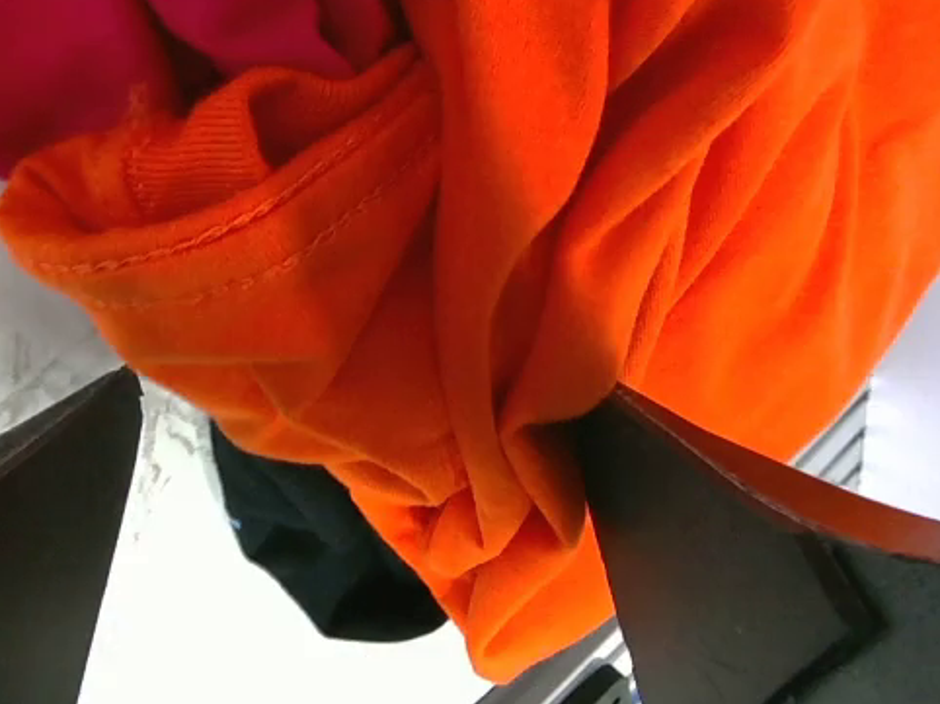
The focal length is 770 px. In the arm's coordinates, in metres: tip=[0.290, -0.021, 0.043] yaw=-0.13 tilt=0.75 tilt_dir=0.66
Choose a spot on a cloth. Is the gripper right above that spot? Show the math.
Cloth: at (299, 525)
Spot straight below the gripper: (353, 391)
Error right in the image ≈ -0.001 m
Error up in the image ≈ -0.048 m
Image right, in the arm's axes = (cos(yaw), sin(yaw)) = (cos(-0.13), sin(-0.13)) = (0.992, -0.130)
Image up, in the arm's axes = (-sin(yaw), cos(yaw)) = (0.130, 0.992)
Move = error right · image right + error up · image up = -0.001 · (0.992, -0.130) + (-0.048) · (0.130, 0.992) = (-0.007, -0.047) m
New position = tip + move = (0.290, -0.021) + (-0.007, -0.047) = (0.283, -0.068) m
Distance to move = √((-0.007)² + (-0.047)²) = 0.048 m
Lined up (within 0.02 m)? 0.048 ≥ 0.02, so no
